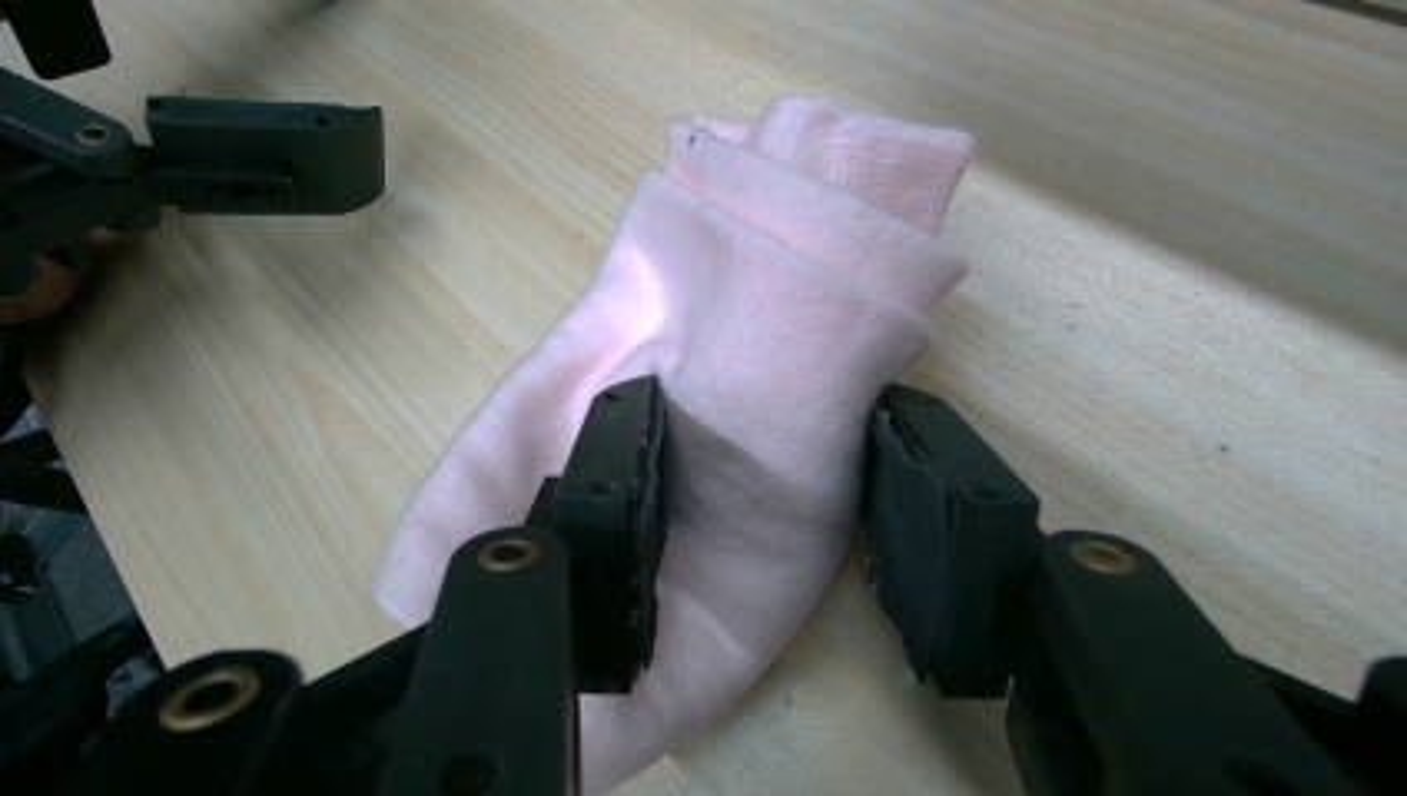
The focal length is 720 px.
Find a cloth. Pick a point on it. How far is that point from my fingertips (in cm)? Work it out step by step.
Where the fingertips would meet: pixel (759, 439), depth: about 11.2 cm
Cloth: pixel (778, 273), depth: about 9.2 cm
Ahead = object depth - fingertip depth = 9.2 - 11.2 = -2.0 cm
Right of the fingertips: about 0.1 cm
Down from the fingertips: about -2.2 cm
Straight-line distance = sqrt(ahead^2 + right^2 + down^2) = sqrt((-2.0)^2 + 0.1^2 + (-2.2)^2) = 3.0 cm
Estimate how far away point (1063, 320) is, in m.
0.110
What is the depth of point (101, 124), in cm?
13.1
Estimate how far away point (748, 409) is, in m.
0.085
